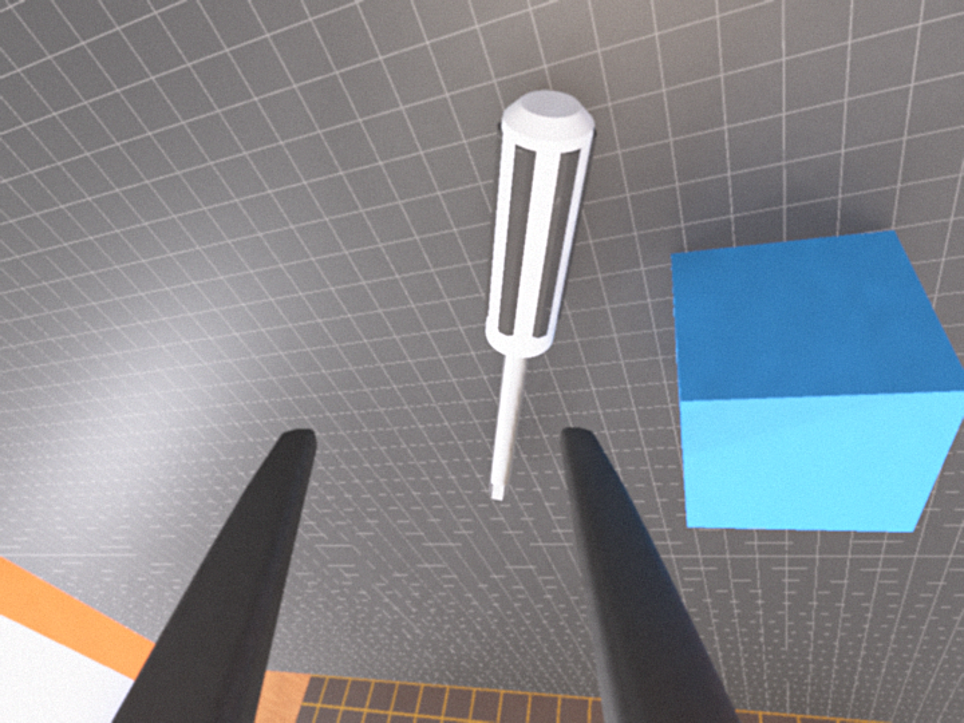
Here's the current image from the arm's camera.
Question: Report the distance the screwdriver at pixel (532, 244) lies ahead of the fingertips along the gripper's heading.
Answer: Roughly 0.017m.

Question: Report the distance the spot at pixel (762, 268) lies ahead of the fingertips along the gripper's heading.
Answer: Roughly 0.017m.

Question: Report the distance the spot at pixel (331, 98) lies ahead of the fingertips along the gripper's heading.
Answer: Roughly 0.041m.

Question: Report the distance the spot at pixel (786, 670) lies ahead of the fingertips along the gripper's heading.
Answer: Roughly 0.038m.

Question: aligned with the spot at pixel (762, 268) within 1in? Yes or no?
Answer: No.

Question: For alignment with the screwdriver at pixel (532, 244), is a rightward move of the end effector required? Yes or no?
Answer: Yes.

